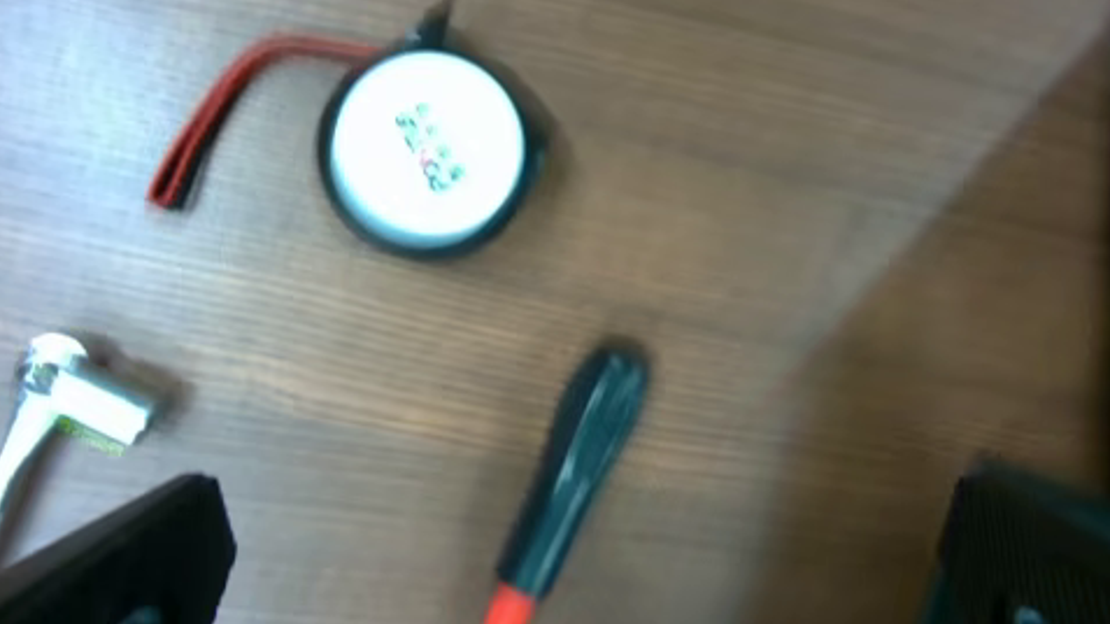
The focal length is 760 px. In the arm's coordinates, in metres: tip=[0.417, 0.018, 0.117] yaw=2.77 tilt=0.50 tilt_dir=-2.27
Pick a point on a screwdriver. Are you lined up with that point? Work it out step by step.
Screwdriver: at (599, 408)
Going straight down, the gripper lands at: (512, 363)
Gap right in the image ≈ 0.023 m
Gap up in the image ≈ -0.010 m
Image right, in the arm's axes = (cos(yaw), sin(yaw)) = (cos(2.77), sin(2.77)) = (-0.932, 0.363)
Image up, in the arm's axes = (-sin(yaw), cos(yaw)) = (-0.363, -0.932)
Move = gap right × image right + gap up × image up = 0.023 × (-0.932, 0.363) + (-0.010) × (-0.363, -0.932) = (-0.018, 0.018) m
Goal = tip + move = (0.417, 0.018) + (-0.018, 0.018) = (0.399, 0.036) m
Distance to move = √((-0.018)² + 0.018²) = 0.025 m
Lined up (within 0.02 m)? 0.025 ≥ 0.02, so no
